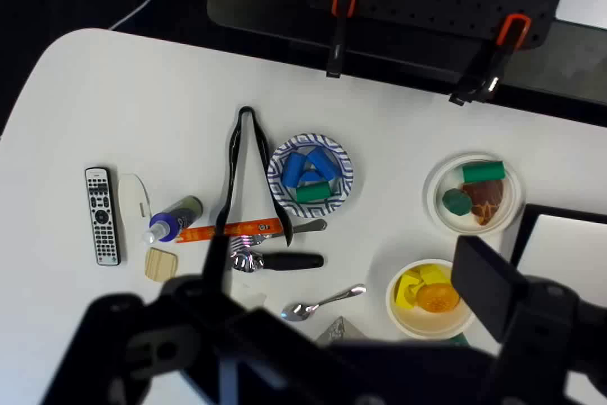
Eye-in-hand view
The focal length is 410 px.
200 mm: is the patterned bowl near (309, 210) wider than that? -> no
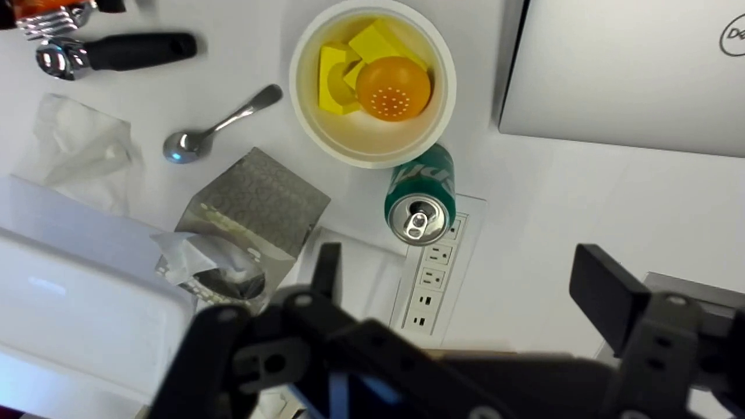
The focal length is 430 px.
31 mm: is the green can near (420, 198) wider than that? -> yes
